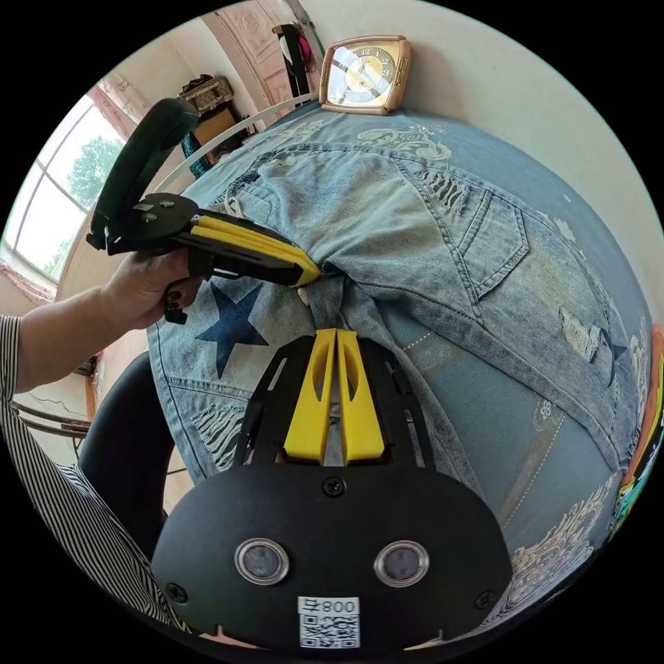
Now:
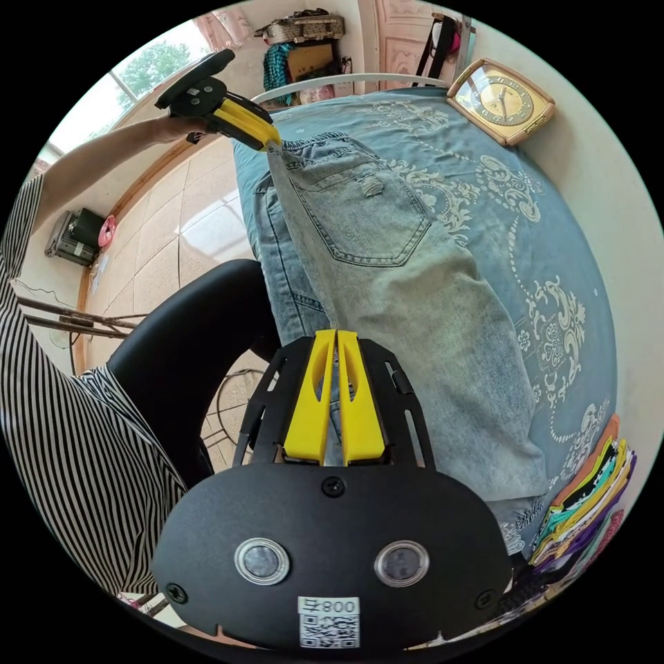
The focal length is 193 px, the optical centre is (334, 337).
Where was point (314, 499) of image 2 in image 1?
on the gripper
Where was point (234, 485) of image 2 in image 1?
on the gripper
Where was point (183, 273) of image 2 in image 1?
hidden
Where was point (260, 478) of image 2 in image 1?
on the gripper
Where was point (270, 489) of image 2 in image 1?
on the gripper
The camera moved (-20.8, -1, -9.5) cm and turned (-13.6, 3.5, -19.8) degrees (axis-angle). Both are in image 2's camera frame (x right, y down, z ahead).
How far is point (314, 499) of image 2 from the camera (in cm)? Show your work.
In image 1: it moves with the camera, so can't triangulate
Estimated depth ~ 4.2 cm
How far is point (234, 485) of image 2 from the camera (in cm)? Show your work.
In image 1: it moves with the camera, so can't triangulate
Estimated depth ~ 4.2 cm
